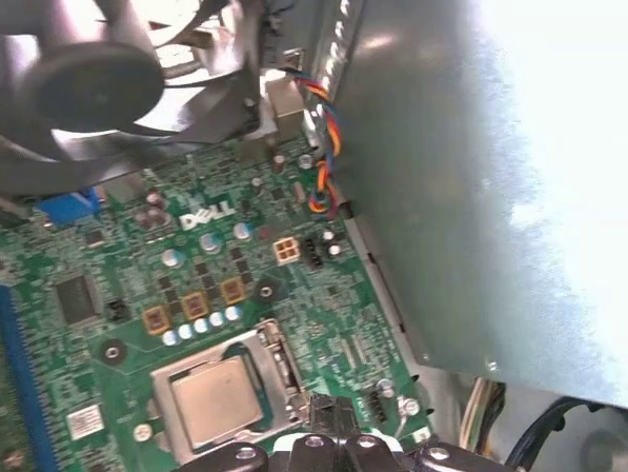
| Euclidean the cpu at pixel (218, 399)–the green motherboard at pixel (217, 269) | 6.0 cm |
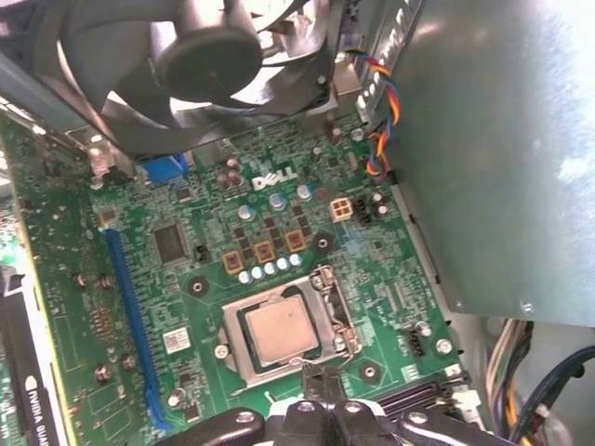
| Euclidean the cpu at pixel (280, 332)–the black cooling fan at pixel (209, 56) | 13.9 cm |
